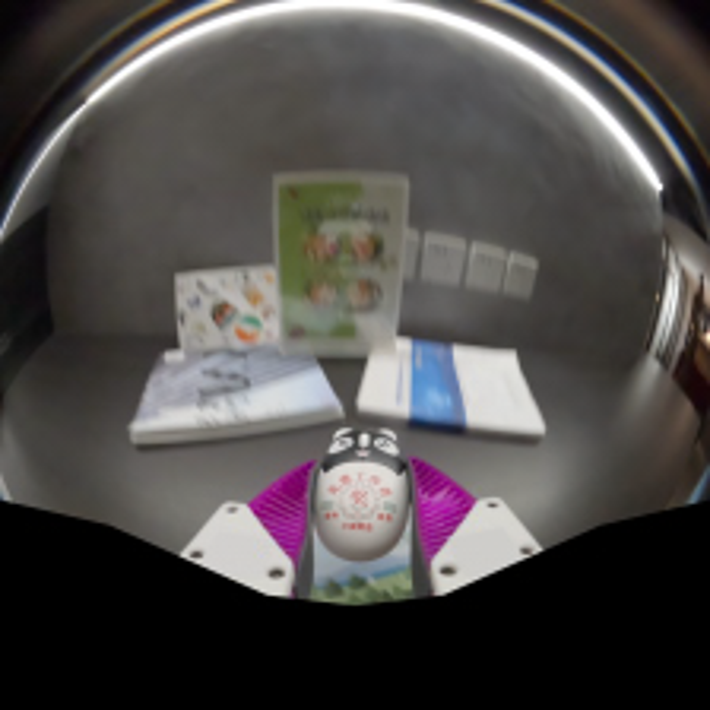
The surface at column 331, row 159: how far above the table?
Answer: 36.4 cm
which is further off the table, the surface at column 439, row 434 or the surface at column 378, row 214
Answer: the surface at column 378, row 214
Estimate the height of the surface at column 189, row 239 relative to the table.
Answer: 21.4 cm
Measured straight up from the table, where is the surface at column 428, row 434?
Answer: 0.0 cm
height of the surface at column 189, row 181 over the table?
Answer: 34.1 cm
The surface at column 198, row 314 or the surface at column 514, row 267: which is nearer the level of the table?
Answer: the surface at column 198, row 314
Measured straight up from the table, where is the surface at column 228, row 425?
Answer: 1.8 cm
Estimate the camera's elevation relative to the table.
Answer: 26.6 cm
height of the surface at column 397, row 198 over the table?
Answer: 29.4 cm
